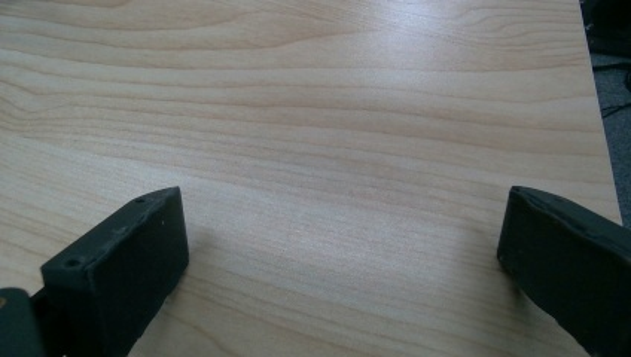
Of the spot at pixel (110, 142) and the spot at pixel (125, 48), the one farther from the camera is the spot at pixel (125, 48).
The direct distance between the spot at pixel (244, 81) and the spot at pixel (378, 146) works out to 0.06 m.
Straight-line distance, the spot at pixel (125, 48) to the spot at pixel (410, 112): 0.12 m.
The 3D distance between the spot at pixel (110, 142) and the spot at pixel (362, 164) comes to 0.09 m.
From the viewpoint of this photo, the spot at pixel (362, 164) is 0.11 m away.
